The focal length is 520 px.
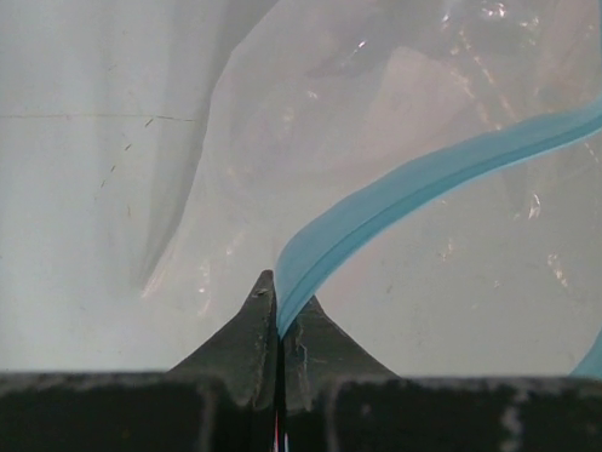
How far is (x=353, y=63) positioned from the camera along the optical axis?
299 millimetres

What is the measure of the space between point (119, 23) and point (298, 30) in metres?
0.103

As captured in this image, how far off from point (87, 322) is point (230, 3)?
0.211 m

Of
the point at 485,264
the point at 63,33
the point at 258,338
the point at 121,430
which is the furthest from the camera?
the point at 485,264

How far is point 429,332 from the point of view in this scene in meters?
0.330

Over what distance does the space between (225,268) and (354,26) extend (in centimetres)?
16.1

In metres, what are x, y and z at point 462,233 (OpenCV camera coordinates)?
(0.098, 0.004, 0.320)

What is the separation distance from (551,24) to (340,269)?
0.187 meters

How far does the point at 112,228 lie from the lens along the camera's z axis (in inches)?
12.30

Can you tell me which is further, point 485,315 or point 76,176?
point 485,315

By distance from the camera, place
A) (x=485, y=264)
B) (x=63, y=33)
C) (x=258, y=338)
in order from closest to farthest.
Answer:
1. (x=258, y=338)
2. (x=63, y=33)
3. (x=485, y=264)

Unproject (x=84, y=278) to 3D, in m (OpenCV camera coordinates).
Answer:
(-0.133, 0.032, 0.317)

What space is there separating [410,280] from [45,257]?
22.4 cm

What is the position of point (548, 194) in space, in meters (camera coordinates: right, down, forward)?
(0.150, -0.019, 0.318)

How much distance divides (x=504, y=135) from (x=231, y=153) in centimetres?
16.1

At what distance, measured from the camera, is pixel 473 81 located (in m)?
0.302

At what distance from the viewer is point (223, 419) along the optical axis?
42 mm

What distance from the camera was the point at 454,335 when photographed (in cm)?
33.1

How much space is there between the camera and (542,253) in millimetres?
324

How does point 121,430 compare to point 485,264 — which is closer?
point 121,430

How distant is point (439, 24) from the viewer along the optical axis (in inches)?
11.68

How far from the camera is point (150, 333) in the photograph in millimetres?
324
